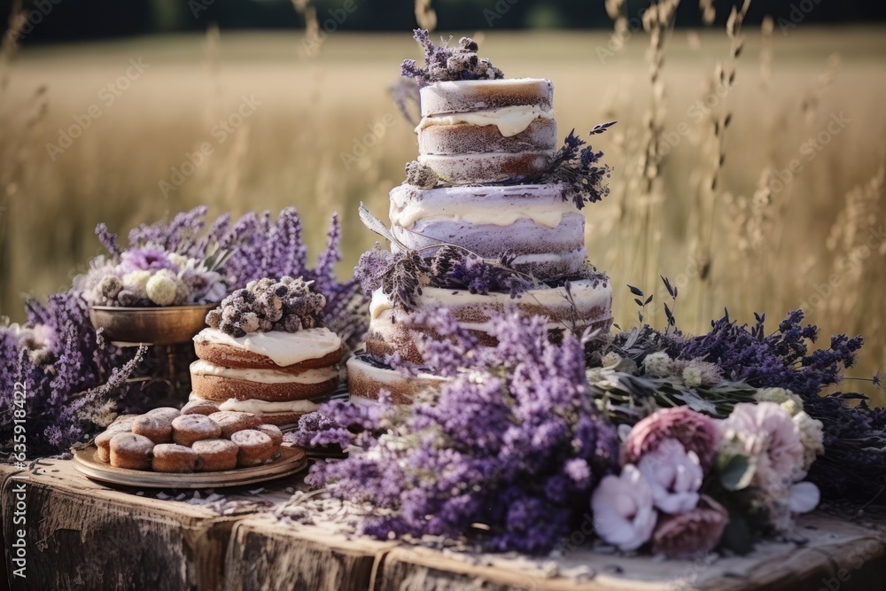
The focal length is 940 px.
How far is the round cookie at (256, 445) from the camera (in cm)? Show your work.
Opposite edges: (231, 441), (273, 441)
Physical size ≈ 12.6 cm
Size in pixels = 273 - 231 = 42 px
Distance = focal length × physical size / size in pixels = 940 × 12.6 / 42 = 282.0 cm
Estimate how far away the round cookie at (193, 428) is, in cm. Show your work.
Opposite edges: (172, 433), (221, 429)
Physical size ≈ 14.9 cm
Size in pixels = √((221 - 172)² + (433 - 429)²) = 49 px
Distance = focal length × physical size / size in pixels = 940 × 14.9 / 49 = 285.8 cm
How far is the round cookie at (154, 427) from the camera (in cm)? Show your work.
Opposite edges: (132, 423), (171, 436)
Physical size ≈ 12.5 cm
Size in pixels = √((171 - 132)² + (436 - 423)²) = 41 px
Distance = focal length × physical size / size in pixels = 940 × 12.5 / 41 = 286.6 cm
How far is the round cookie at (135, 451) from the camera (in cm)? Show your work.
Opposite edges: (109, 444), (155, 444)
Physical size ≈ 13.7 cm
Size in pixels = 155 - 109 = 46 px
Distance = focal length × physical size / size in pixels = 940 × 13.7 / 46 = 280.0 cm
